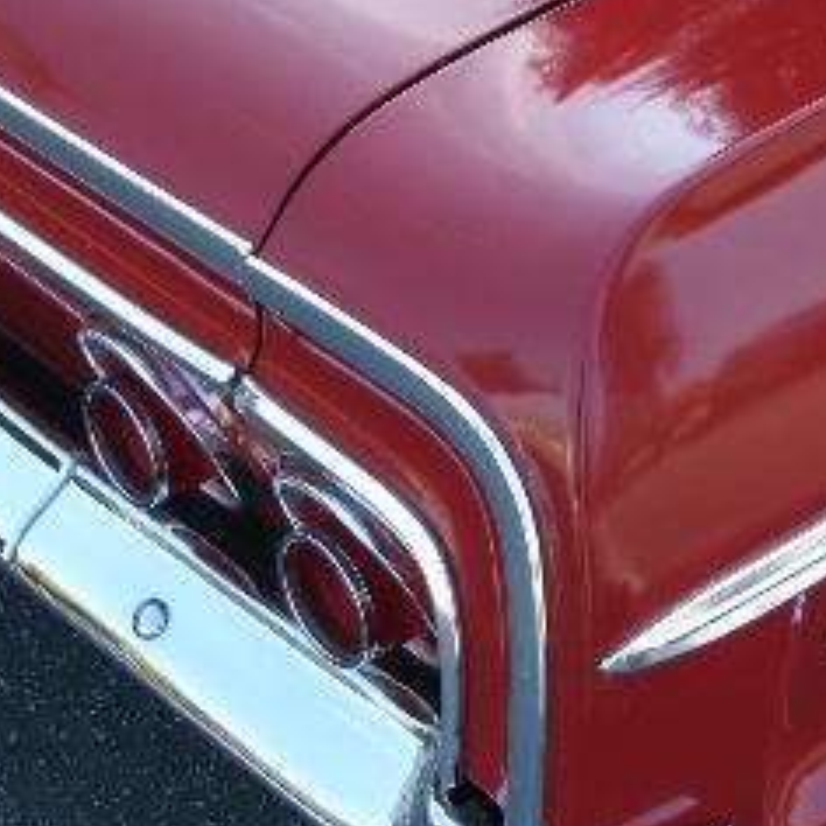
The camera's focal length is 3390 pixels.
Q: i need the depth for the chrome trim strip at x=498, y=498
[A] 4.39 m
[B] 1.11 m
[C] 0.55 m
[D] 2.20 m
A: [D] 2.20 m
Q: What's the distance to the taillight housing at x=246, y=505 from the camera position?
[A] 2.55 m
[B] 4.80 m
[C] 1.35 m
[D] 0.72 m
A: [A] 2.55 m
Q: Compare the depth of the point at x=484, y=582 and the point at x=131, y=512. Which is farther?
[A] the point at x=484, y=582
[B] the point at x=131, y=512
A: [B] the point at x=131, y=512
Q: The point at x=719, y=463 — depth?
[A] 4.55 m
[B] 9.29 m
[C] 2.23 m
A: [C] 2.23 m
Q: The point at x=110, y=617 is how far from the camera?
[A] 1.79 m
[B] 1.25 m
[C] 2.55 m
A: [C] 2.55 m
